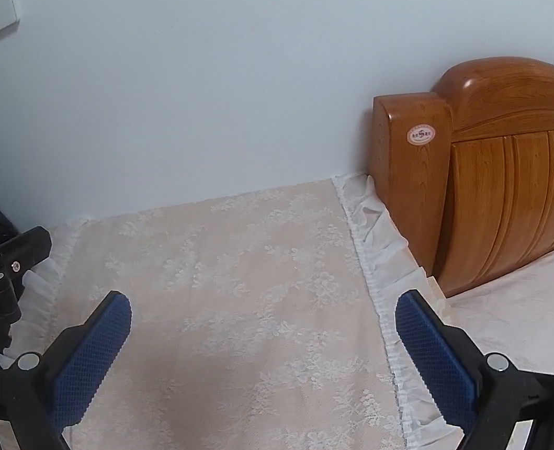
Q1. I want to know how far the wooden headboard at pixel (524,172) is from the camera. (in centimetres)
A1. about 56.8 centimetres

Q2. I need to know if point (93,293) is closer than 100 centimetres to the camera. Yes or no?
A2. yes

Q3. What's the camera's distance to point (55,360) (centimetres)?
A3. about 6.8 centimetres

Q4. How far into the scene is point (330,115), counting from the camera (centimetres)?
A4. about 57.6 centimetres

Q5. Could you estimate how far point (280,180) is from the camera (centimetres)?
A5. about 65.9 centimetres

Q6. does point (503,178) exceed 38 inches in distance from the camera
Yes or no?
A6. no

